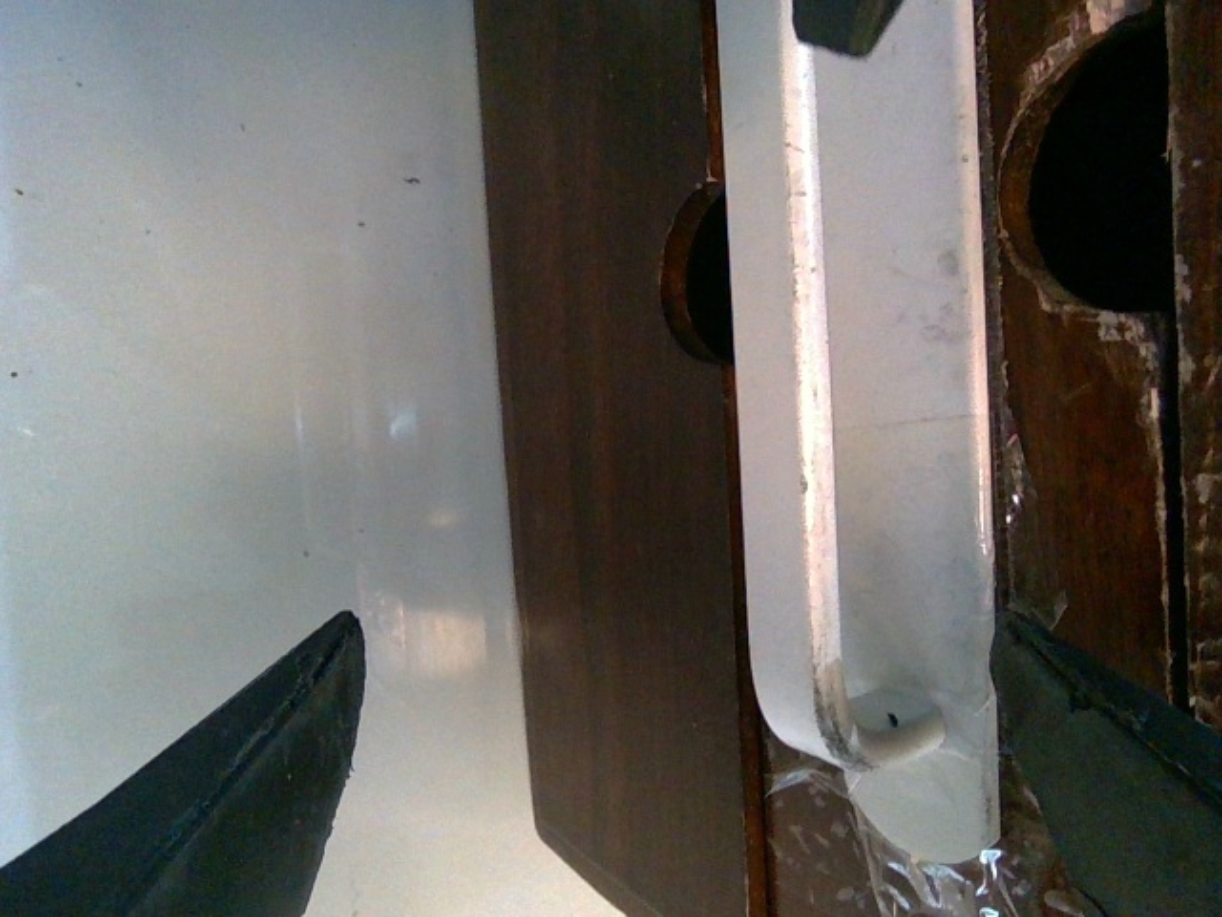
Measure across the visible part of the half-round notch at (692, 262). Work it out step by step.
Physical size ≈ 3.5 cm
Edge pixels: (689, 195), (698, 359)
Size in the image = √((698 − 689)² + (359 − 195)²) = 164 px
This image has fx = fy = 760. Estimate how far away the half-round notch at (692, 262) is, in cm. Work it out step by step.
Depth = focal length × physical size ÷ size in the image = 760 × 3.5 ÷ 164 = 16.2 cm
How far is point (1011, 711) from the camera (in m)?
0.098
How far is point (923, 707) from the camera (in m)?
0.120
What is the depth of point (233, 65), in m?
0.214
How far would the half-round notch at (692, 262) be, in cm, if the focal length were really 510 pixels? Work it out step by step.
Depth = focal length × physical size ÷ size in the image = 510 × 3.5 ÷ 164 = 10.9 cm
